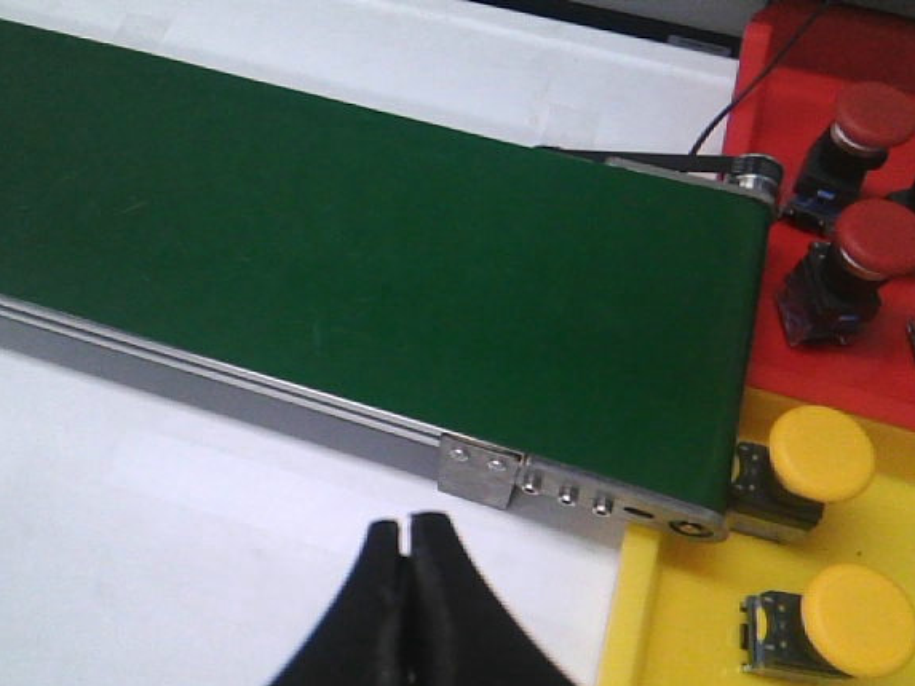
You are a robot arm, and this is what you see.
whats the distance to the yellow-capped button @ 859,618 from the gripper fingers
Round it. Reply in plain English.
I'd put it at 9 in.
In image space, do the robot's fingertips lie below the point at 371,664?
No.
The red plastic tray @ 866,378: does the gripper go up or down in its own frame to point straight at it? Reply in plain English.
In the gripper's own frame, the vertical direction toward the red plastic tray @ 866,378 is down.
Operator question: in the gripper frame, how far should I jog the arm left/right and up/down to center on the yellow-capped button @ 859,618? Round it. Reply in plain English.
The in-plane displacement from the gripper axis to the yellow-capped button @ 859,618 amounts to 6 in right and 4 in down.
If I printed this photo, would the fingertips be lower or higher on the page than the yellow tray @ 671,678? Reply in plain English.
The fingertips are higher in the photo.
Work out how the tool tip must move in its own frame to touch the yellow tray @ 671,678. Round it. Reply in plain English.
Should be 4 in right, 7 in down and 7 in forward.
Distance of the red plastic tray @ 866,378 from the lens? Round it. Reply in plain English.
About 15 in from the camera.
